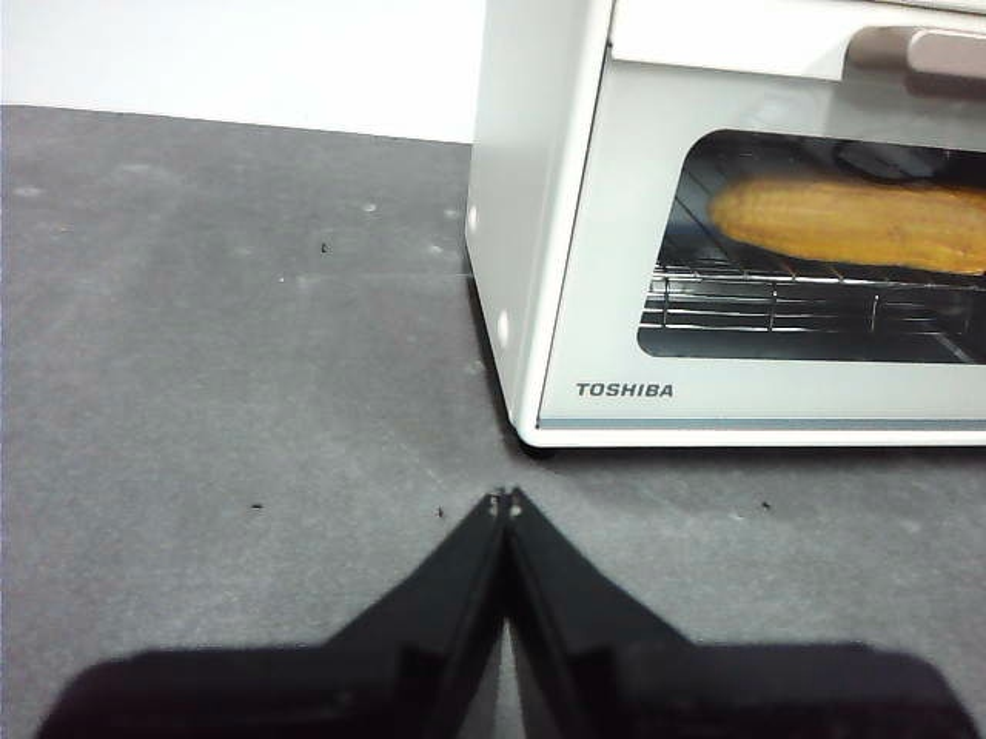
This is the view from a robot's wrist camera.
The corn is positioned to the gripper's right.
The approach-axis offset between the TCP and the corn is 16 cm.
